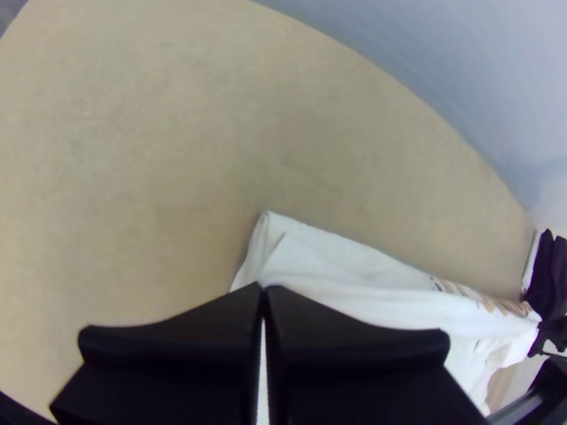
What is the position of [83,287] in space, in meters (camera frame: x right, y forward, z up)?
(-0.125, 0.132, -0.047)

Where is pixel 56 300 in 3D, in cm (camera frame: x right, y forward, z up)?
(-14.5, 12.3, -5.7)

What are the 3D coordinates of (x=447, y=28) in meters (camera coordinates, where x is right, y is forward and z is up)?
(0.227, 0.252, 0.246)

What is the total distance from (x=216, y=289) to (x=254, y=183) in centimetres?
7.5

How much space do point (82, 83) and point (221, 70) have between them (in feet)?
0.335

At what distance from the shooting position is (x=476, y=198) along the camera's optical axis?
30.6 cm

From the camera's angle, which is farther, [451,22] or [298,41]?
[451,22]

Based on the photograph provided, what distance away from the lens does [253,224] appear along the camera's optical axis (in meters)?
0.179

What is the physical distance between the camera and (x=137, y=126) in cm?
15.0

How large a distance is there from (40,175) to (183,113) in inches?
4.21

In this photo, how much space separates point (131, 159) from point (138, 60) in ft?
0.244

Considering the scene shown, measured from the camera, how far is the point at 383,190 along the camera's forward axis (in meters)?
0.228

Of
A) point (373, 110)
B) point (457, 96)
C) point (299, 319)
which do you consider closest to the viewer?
point (299, 319)

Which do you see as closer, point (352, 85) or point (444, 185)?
point (352, 85)

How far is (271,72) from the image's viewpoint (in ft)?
0.621

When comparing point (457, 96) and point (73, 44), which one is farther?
point (457, 96)

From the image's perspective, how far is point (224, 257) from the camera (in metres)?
0.171

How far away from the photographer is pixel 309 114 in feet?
0.659

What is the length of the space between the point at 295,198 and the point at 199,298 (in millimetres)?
95

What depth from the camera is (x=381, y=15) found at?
0.276m

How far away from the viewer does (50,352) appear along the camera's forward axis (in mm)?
116

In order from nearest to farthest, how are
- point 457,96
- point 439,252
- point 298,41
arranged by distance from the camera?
point 298,41 < point 439,252 < point 457,96

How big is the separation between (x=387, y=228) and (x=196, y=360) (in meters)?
0.219
